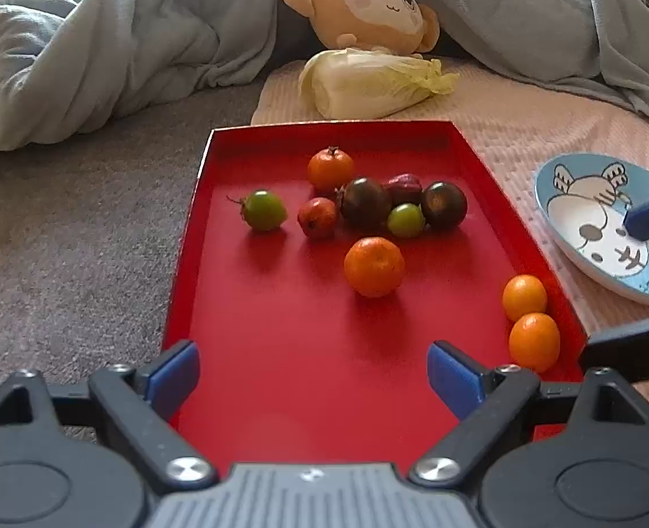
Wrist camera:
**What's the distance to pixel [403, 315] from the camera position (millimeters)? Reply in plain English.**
Pixel [403, 315] is at a depth of 271 mm.

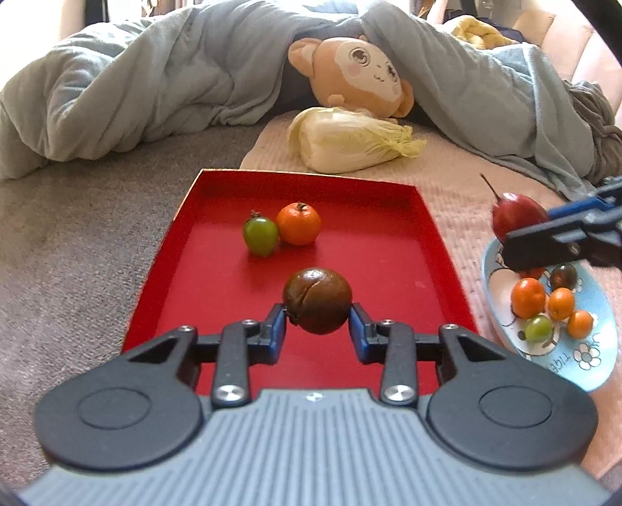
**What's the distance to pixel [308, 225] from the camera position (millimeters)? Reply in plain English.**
Pixel [308, 225] is at a depth of 253 mm.

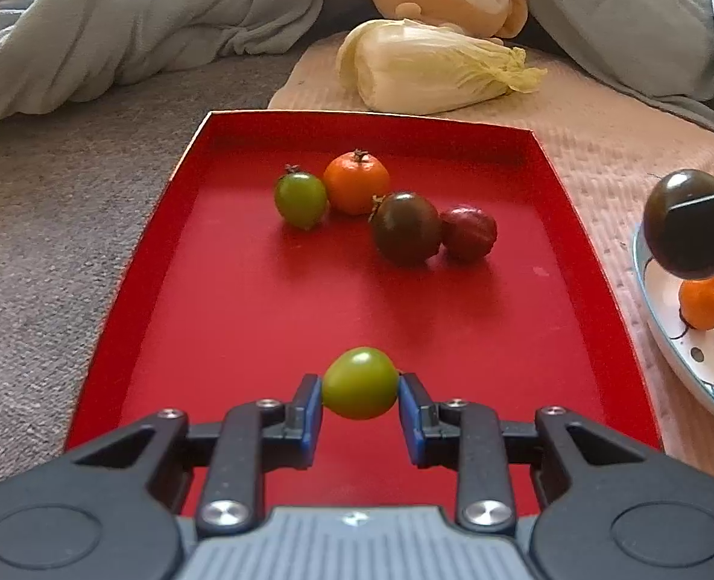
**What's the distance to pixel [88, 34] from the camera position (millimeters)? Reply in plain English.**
Pixel [88, 34] is at a depth of 328 mm.

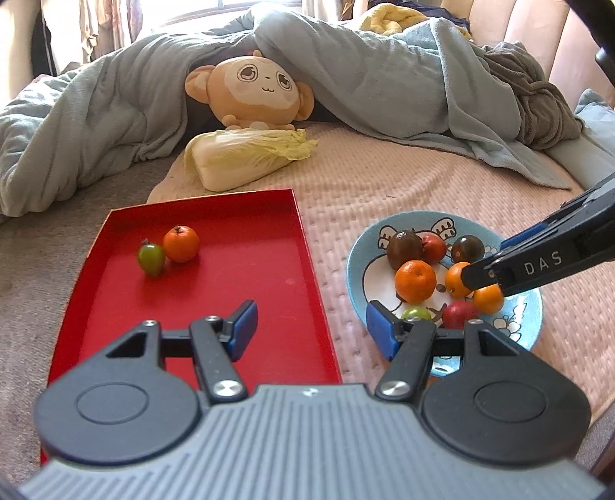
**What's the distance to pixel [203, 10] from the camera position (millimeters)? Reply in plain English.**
Pixel [203, 10] is at a depth of 1608 mm.

